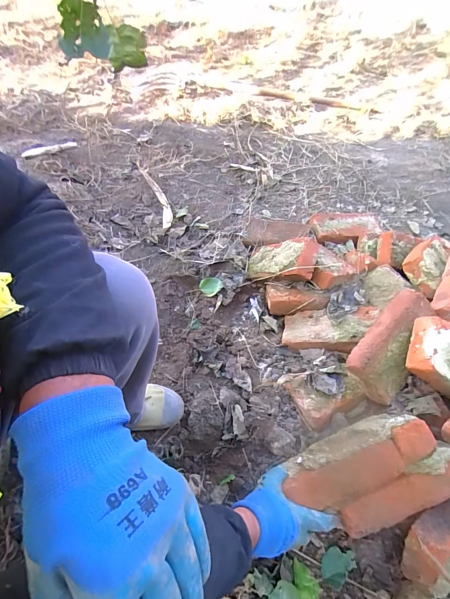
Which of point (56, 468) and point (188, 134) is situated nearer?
point (56, 468)

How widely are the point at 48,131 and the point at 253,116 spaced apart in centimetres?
80.6

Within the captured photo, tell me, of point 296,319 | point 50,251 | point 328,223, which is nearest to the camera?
point 50,251

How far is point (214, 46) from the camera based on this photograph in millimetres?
1758

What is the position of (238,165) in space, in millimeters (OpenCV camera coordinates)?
(55, -550, 1261)

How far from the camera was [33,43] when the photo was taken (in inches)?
58.13

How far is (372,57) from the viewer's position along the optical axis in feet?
5.283

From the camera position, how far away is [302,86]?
159.9 centimetres

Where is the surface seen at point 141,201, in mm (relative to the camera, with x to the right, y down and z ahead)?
(-289, -337, 1059)

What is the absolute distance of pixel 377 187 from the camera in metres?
1.247

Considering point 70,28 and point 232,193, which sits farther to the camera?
point 232,193

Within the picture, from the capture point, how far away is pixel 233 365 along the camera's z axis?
0.744 m

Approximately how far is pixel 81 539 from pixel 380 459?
0.486 meters

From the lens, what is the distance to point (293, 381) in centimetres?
69.1

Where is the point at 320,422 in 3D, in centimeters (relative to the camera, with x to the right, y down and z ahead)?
(19.9, 25.7, 63.8)

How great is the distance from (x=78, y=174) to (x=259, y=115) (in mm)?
791

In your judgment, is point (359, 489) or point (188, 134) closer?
point (359, 489)

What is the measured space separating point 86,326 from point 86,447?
0.085m

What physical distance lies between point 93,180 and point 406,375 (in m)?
1.052

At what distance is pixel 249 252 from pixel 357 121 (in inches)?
38.30

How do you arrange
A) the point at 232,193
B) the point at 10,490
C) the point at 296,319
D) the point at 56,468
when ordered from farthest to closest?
the point at 232,193 → the point at 296,319 → the point at 10,490 → the point at 56,468

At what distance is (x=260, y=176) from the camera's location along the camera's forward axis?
120.5cm

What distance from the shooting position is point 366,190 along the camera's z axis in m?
1.238
